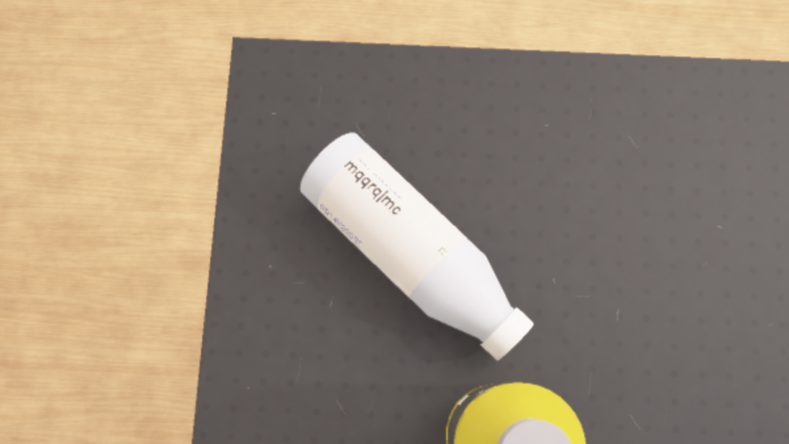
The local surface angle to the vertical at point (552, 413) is 34 deg.
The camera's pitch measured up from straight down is 15 deg.
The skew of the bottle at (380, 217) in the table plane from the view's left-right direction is 45 deg.
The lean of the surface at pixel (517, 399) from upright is 34 deg.
